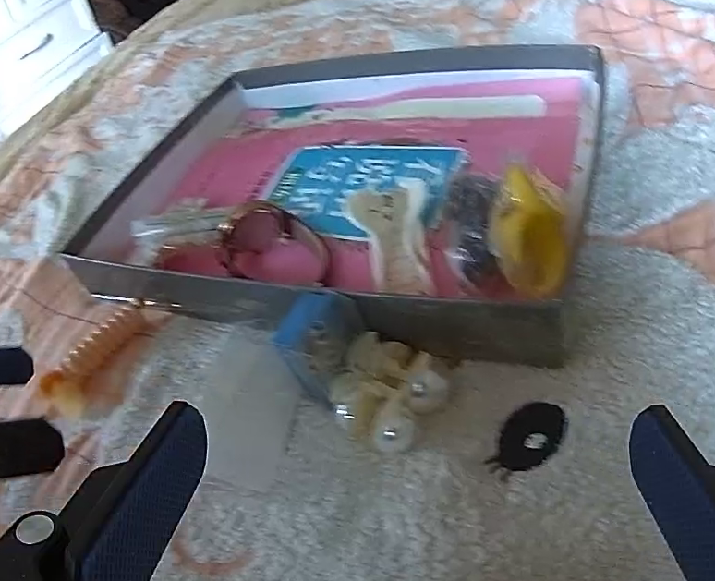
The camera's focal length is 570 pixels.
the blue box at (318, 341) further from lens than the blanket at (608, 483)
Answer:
yes
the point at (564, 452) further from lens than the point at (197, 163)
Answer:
no
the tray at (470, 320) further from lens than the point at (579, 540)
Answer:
yes
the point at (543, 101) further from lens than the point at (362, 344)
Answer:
yes
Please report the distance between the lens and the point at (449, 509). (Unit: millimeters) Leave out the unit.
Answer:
187
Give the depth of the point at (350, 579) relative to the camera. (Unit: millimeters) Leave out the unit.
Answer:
176
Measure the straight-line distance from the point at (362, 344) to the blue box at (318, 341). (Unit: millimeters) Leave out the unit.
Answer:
17
